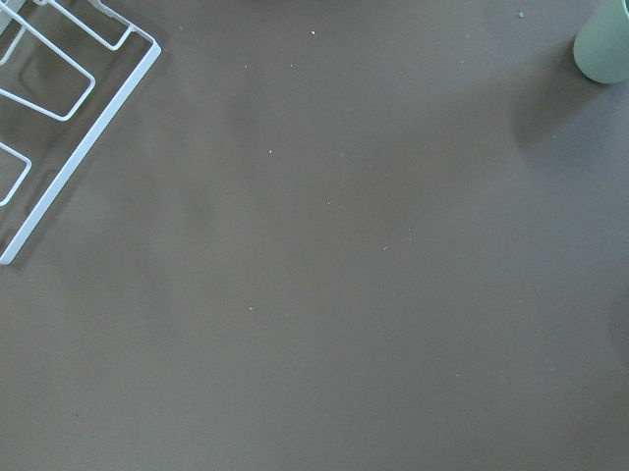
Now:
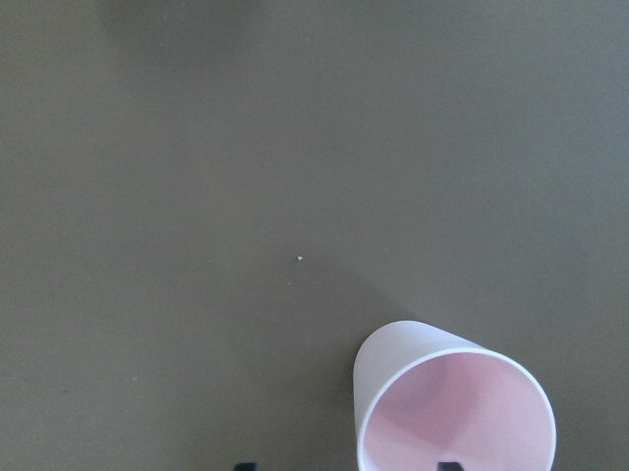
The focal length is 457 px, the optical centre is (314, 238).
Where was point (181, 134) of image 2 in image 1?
[568, 205]
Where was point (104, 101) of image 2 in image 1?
[520, 187]
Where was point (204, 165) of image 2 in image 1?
[584, 224]
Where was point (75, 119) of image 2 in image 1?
[503, 199]
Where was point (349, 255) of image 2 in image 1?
out of view
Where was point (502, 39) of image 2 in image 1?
out of view
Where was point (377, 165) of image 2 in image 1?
out of view
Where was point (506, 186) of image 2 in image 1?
out of view
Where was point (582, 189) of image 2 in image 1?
out of view
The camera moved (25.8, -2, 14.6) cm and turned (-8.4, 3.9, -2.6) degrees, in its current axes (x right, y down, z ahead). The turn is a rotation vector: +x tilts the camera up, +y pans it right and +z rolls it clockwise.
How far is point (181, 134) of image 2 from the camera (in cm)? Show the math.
Match in image 1: (568, 205)
Lens distortion: small
With the camera's turn undone = (568, 205) rotated by (8.4, -3.9, 2.6) degrees = (536, 150)
Parallax in x = 536 - 181 = 355 px
Pixels from centre = 536 - 314 = 222 px
Depth = (focal length * move right - pixels from centre * move ahead) / parallax = (457 * 25.8 - 222 * 14.6) / 355 = (11790.6 - 3241.2) / 355 = 8549.4 / 355 = 24.1 cm
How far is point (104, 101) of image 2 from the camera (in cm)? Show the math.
Match in image 1: (520, 187)
Lens distortion: small
With the camera's turn undone = (520, 187) rotated by (8.4, -3.9, 2.6) degrees = (492, 129)
Parallax in x = 492 - 104 = 388 px
Pixels from centre = 492 - 314 = 178 px
Depth = (focal length * move right - pixels from centre * move ahead) / parallax = (457 * 25.8 - 178 * 14.6) / 388 = (11790.6 - 2598.8) / 388 = 9191.8 / 388 = 23.7 cm
